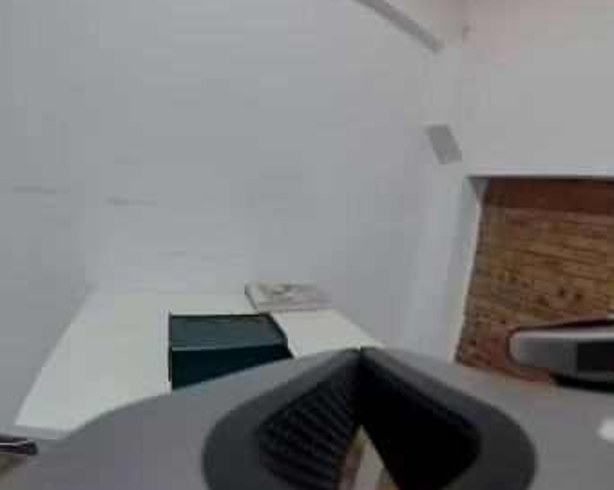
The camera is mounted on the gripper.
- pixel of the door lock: no door lock visible
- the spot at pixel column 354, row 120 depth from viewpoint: 104.2 centimetres
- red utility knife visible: 0
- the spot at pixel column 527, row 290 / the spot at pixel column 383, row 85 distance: 117.8 centimetres
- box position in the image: column 223, row 348
